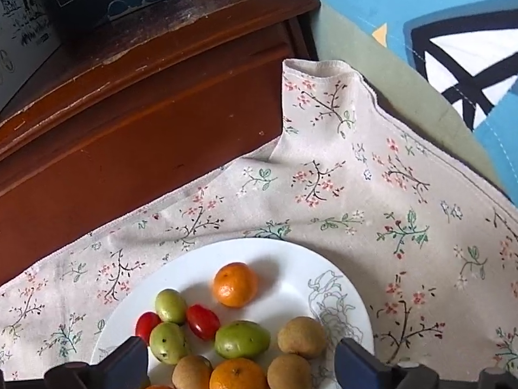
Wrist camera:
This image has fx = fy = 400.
the small brown kiwi at (300, 336)_width:
1.2 inches.
real distance the white plate at (298, 282) to the small brown kiwi at (300, 336):
2.2 inches.
distant one of the white plate, the floral cloth at (463, 287):
The white plate.
